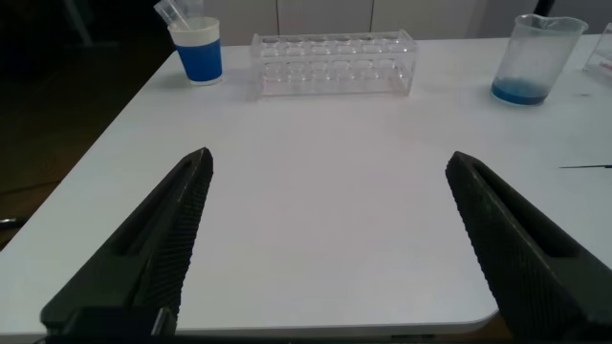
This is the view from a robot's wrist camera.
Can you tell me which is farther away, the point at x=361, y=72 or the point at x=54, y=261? The point at x=361, y=72
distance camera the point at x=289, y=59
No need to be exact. 45 cm
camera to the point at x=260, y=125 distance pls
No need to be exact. 42 cm
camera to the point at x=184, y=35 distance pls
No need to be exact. 46 cm
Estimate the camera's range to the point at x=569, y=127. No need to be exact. 40 cm
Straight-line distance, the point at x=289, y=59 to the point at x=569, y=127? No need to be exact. 38 cm
